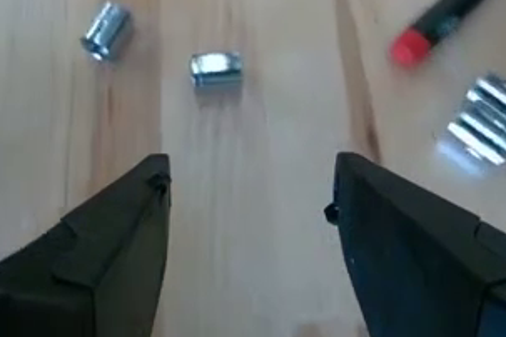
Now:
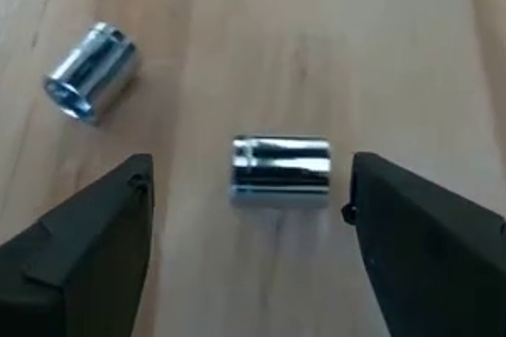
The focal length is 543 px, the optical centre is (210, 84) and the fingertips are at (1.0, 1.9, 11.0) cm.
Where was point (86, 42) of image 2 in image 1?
[101, 16]
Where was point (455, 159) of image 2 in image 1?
[315, 56]
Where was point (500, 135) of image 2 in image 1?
[340, 39]
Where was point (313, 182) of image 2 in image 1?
[236, 76]
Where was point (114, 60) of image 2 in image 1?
[119, 24]
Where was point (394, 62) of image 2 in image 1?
[283, 3]
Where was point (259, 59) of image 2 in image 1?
[204, 8]
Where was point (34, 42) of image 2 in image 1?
[66, 14]
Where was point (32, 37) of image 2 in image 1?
[64, 11]
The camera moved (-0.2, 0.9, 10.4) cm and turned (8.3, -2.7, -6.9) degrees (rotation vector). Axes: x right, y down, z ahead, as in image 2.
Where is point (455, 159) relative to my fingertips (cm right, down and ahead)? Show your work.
Match in image 1: (315, 56)
Lens distortion: small
Without the rotation = (315, 56) rotated by (-8.3, 2.7, 6.9) degrees = (340, 149)
Disparity in x = 340 - 455 = -115 px
Pixels from centre = 340 - 210 = 130 px
Depth = (focal length * move right - pixels from centre * move ahead) / disparity = (543 * (-0.2) - 130 * 10.4) / (-115) = (-108.6 - 1352) / (-115) = -1460.6 / (-115) = 12.7 cm
Right of the camera = (x - centre x) * depth / focal length = (455 - 210) * 12.7 / 543 = 5.7 cm
Down from the camera = (y - centre y) * depth / focal length = (159 - 84) * 12.7 / 543 = 1.8 cm
Offset = (right, down, depth) - fingertips = (5.7, 1.8, 12.7) - (1.0, 1.9, 11.0) = (4.7, -0.1, 1.7) cm
Would closing now pinch that exact spot? no
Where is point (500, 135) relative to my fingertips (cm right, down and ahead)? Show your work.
Match in image 1: (340, 39)
Lens distortion: small
Without the rotation = (340, 39) rotated by (-8.3, 2.7, 6.9) degrees = (367, 135)
Disparity in x = 367 - 500 = -133 px
Pixels from centre = 367 - 210 = 157 px
Depth = (focal length * move right - pixels from centre * move ahead) / disparity = (543 * (-0.2) - 157 * 10.4) / (-133) = (-108.6 - 1632.8) / (-133) = -1741.4 / (-133) = 13.1 cm
Right of the camera = (x - centre x) * depth / focal length = (500 - 210) * 13.1 / 543 = 7.0 cm
Down from the camera = (y - centre y) * depth / focal length = (135 - 84) * 13.1 / 543 = 1.2 cm
Offset = (right, down, depth) - fingertips = (7.0, 1.2, 13.1) - (1.0, 1.9, 11.0) = (6.0, -0.7, 2.1) cm
Would closing now pinch that exact spot? no
